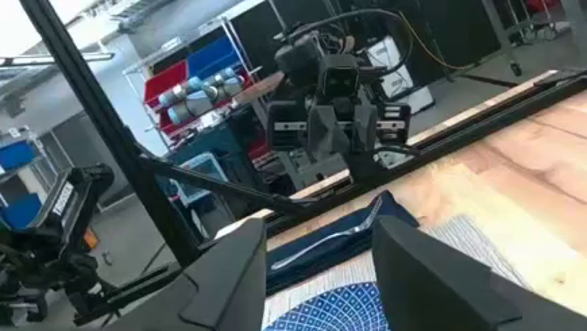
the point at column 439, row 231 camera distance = 51.7 cm.
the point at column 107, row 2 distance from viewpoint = 481.6 cm.
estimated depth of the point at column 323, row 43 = 63.0 cm.
